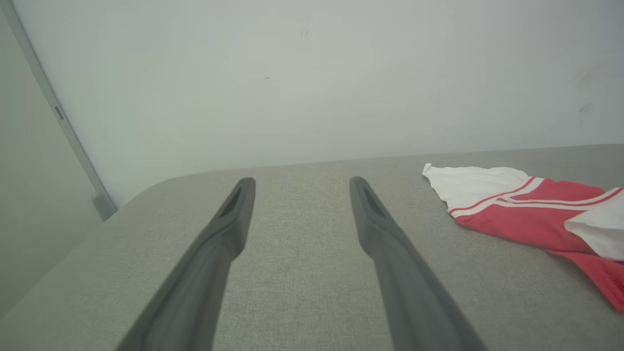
### Which object lies further away from the lens, the spot at pixel x=67, y=150 or the spot at pixel x=154, y=284?
The spot at pixel x=67, y=150.

### Which is at a greater distance from the camera, the spot at pixel x=467, y=298 or the spot at pixel x=406, y=210?
The spot at pixel x=406, y=210.

### Is the camera closer to the spot at pixel x=304, y=309 than to the spot at pixel x=477, y=242? Reply YES or NO.
YES.

### Where along the depth axis is the spot at pixel x=150, y=217, counting from the camera? A rough figure will do. Write numbers in words.
Thirty-nine centimetres.

### Kindly provide the distance between the spot at pixel x=67, y=150 and the spot at pixel x=304, y=309. A rough figure will do. Write numbers in words.
Eighty-six centimetres.

### How long would a straight line from the spot at pixel x=406, y=210 to the spot at pixel x=154, y=284 be? A rough figure will do. Write numbers in words.
Thirty-two centimetres.

